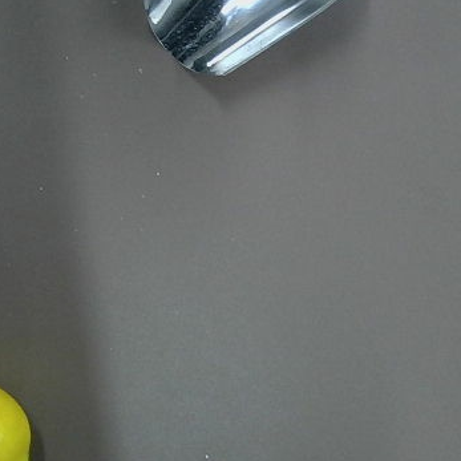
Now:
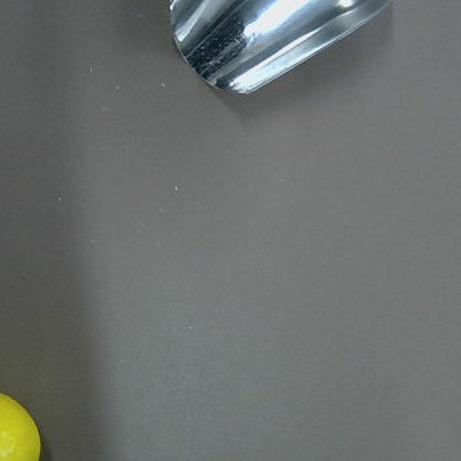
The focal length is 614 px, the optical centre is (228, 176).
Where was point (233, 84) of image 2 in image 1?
[210, 66]
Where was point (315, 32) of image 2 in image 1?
[291, 10]
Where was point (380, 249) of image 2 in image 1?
[365, 227]
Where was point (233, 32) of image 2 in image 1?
[208, 14]
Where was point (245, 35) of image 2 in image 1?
[220, 16]
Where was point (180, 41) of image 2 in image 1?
[154, 24]
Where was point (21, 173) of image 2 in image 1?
[2, 164]
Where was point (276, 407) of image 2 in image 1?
[267, 389]
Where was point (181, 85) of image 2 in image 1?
[158, 70]
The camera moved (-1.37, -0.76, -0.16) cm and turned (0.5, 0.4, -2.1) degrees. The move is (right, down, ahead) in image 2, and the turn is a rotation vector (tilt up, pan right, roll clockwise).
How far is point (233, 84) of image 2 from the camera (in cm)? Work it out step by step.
Match in image 1: (210, 66)
Lens distortion: small
Without the rotation = (210, 66) rotated by (-0.5, -0.4, 2.1) degrees = (210, 71)
Shift in x = 210 - 233 = -23 px
Pixels from centre = 210 - 228 = -18 px
Depth = (focal length * move right - pixels from centre * move ahead) / shift = (614 * (-1.37) - (-18) * (-0.16)) / (-23) = (-841.18 - 2.88) / (-23) = -844.06 / (-23) = 36.7 cm
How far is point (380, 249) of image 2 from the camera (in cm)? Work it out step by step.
Match in image 1: (365, 227)
Lens distortion: small
Without the rotation = (365, 227) rotated by (-0.5, -0.4, 2.1) degrees = (359, 237)
Shift in x = 359 - 380 = -21 px
Pixels from centre = 359 - 228 = 131 px
Depth = (focal length * move right - pixels from centre * move ahead) / shift = (614 * (-1.37) - 131 * (-0.16)) / (-21) = (-841.18 - (-20.96)) / (-21) = -820.22 / (-21) = 39.1 cm
